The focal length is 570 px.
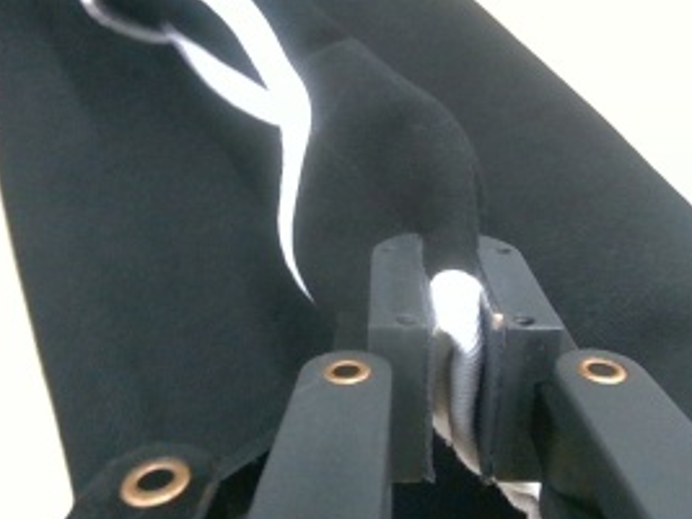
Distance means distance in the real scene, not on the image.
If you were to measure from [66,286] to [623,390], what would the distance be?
6.27 inches

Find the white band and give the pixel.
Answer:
(457, 310)

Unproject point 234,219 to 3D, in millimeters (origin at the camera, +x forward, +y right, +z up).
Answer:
(188, -36, 13)

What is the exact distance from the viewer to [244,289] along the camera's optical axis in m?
0.171

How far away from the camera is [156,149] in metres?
0.210

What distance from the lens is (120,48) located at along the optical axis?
236 mm

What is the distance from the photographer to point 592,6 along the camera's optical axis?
0.282m

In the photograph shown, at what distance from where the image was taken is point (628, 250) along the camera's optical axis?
17.9cm

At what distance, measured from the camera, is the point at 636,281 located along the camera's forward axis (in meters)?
0.173

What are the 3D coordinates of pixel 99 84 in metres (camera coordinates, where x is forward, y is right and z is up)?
(0.229, -0.098, 0.070)

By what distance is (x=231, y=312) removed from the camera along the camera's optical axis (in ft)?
0.547

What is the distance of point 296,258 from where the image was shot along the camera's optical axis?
17.5 cm

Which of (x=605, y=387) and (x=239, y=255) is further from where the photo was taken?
(x=239, y=255)

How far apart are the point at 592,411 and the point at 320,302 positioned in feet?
0.361

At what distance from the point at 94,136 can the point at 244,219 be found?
75 mm

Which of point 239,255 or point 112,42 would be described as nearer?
point 239,255

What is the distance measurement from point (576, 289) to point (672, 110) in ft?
0.406
